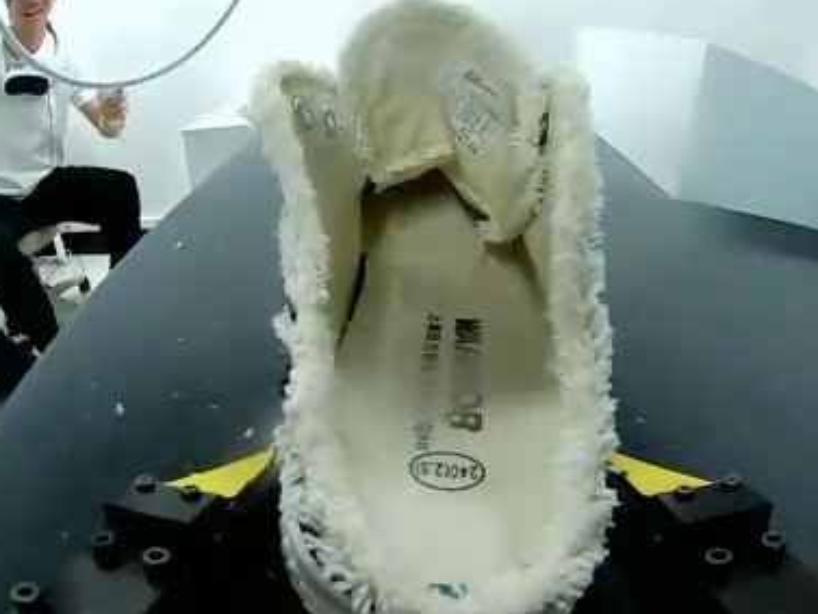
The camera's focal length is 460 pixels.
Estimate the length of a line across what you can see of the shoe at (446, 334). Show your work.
Actual size ≈ 6.9 cm
Edges: (287, 346), (607, 322)
Size in the image = √((607 - 287)² + (346 - 322)²) = 321 px
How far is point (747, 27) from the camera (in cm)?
122.8
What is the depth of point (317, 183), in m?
0.113
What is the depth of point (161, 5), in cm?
117.7
